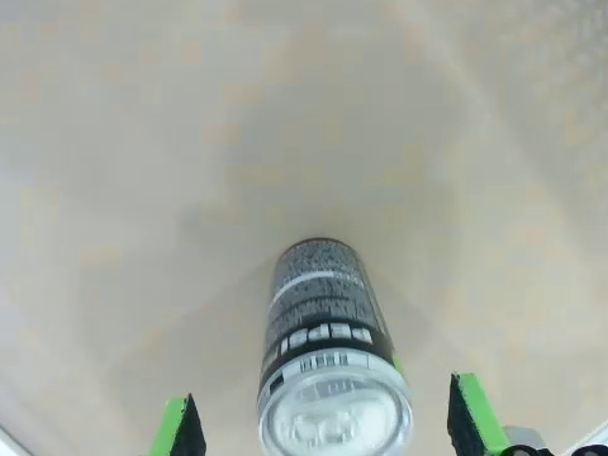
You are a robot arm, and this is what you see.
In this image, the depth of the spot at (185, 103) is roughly 24.3 centimetres.
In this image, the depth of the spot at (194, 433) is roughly 11.5 centimetres.
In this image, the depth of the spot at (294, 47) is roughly 23.5 centimetres.
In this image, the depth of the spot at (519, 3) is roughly 22.6 centimetres.
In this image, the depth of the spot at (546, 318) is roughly 28.8 centimetres.
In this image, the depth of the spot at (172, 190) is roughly 25.7 centimetres.
